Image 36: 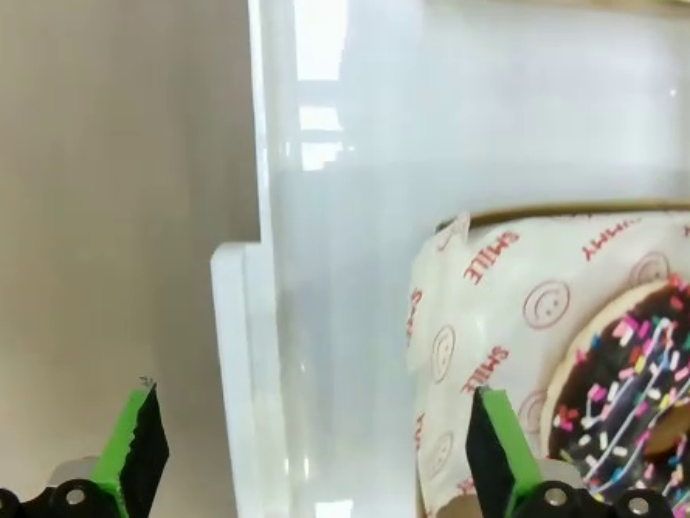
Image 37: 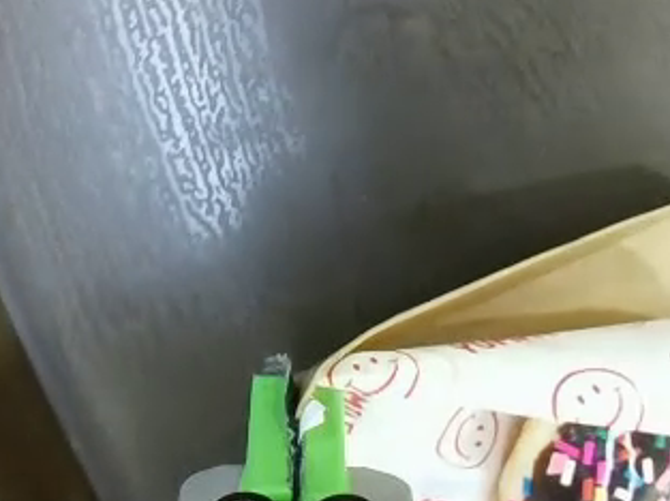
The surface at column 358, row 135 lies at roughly 39 centimeters from the camera.
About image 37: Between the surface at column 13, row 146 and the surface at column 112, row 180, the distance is 6 centimeters.
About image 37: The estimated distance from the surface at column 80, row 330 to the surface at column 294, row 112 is 16 centimeters.
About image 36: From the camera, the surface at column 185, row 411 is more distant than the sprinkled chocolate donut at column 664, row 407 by 5 centimeters.
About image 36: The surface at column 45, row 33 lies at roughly 17 centimeters from the camera.
